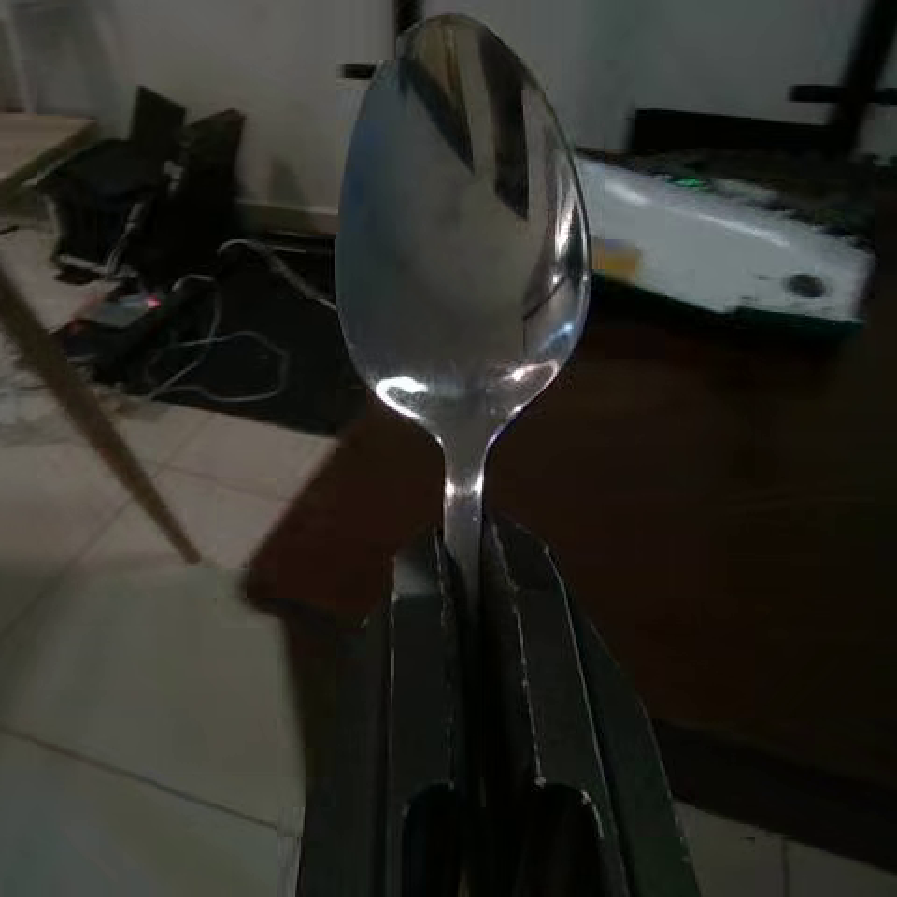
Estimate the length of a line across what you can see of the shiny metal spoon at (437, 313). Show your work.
Physical size: about 3.9 cm
Edges: (341, 313), (585, 313)
Apparent size = 585 - 341 = 244 px
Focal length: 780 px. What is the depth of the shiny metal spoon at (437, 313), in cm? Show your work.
Distance from the camera = focal length * physical size / apparent size = 780 * 3.9 / 244 = 12.5 cm
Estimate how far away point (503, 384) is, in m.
0.117
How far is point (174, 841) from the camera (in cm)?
89.5
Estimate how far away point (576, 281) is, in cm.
11.7
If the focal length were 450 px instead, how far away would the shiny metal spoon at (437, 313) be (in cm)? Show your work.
Distance from the camera = focal length * physical size / apparent size = 450 * 3.9 / 244 = 7.2 cm
